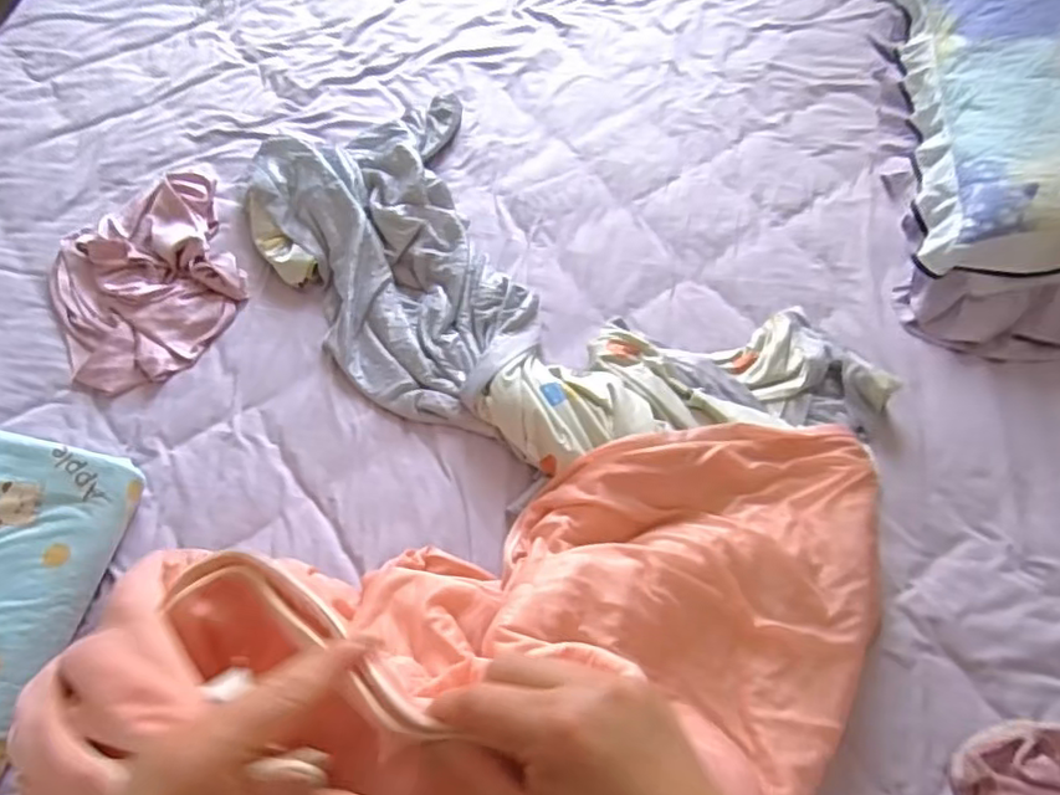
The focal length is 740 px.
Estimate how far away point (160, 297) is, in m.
1.099
